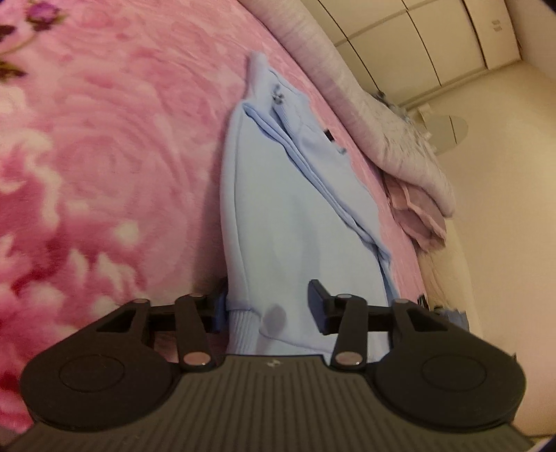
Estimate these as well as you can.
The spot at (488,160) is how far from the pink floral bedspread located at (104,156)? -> 2107 mm
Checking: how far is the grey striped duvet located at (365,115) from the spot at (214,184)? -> 791 mm
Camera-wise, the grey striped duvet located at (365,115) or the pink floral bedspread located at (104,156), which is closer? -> the pink floral bedspread
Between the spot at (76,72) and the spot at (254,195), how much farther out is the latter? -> 106 mm
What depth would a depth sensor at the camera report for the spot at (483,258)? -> 1138 mm
